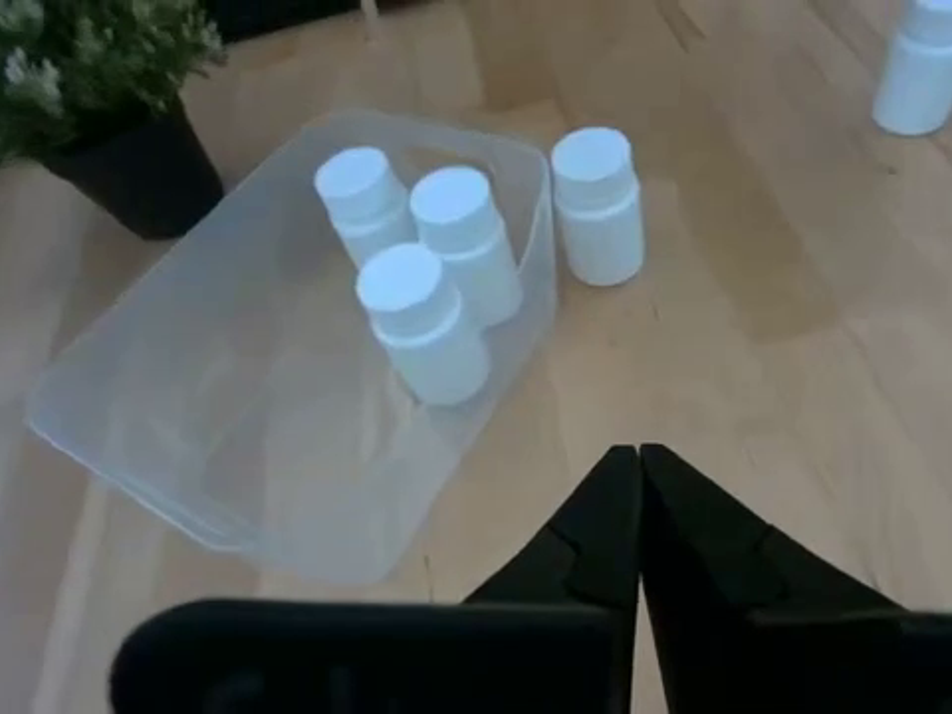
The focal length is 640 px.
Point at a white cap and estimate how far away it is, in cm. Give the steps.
Position in the image: (594, 169)
Endpoints: (554, 174), (630, 161)
Apparent span = √((630 - 554)² + (174 - 161)²) = 77 px
Real span ≈ 3.4 cm
Depth = focal length · real span / apparent span = 640 · 3.4 / 77 = 28.3 cm
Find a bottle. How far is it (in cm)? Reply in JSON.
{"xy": [937, 36], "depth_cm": 31.4}
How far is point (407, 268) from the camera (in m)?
0.26
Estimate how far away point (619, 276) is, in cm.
32.5
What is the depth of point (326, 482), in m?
0.29
